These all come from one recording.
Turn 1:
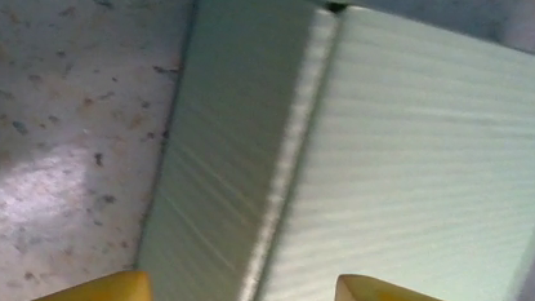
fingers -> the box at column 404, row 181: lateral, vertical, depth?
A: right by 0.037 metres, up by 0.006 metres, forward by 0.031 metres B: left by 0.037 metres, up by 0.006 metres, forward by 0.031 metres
A: right by 0.037 metres, up by 0.006 metres, forward by 0.031 metres
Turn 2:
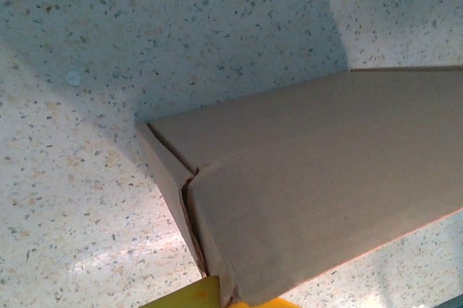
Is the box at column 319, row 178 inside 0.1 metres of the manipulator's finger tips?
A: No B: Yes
B: Yes
